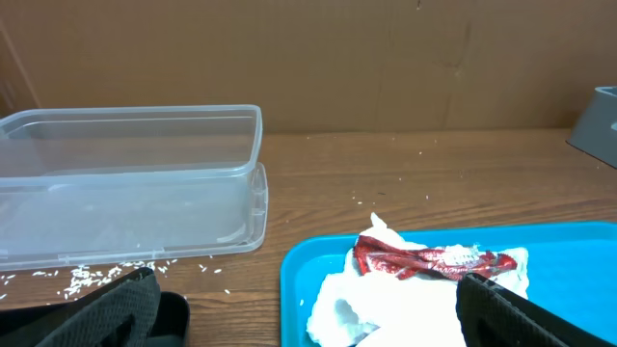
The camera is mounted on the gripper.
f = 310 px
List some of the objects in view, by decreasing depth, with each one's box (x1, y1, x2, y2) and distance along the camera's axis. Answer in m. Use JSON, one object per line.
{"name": "blue plastic tray", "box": [281, 222, 617, 347], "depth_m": 0.321}
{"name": "red candy wrapper", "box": [353, 235, 518, 281], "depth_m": 0.301}
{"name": "clear plastic container", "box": [0, 105, 268, 271], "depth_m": 0.281}
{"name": "white crumpled napkin", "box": [307, 213, 529, 347], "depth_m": 0.244}

